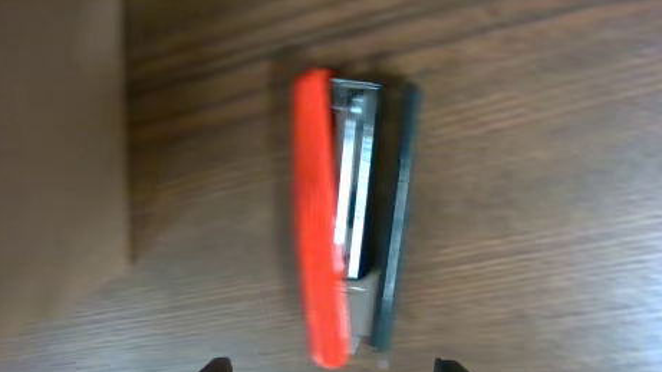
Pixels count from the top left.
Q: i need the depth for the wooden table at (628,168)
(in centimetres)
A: 14.9
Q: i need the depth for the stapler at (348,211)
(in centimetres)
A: 15.9
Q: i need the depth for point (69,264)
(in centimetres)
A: 16.3
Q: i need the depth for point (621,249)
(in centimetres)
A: 15.4
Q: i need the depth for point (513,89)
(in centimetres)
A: 15.2
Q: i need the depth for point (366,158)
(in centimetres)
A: 15.6
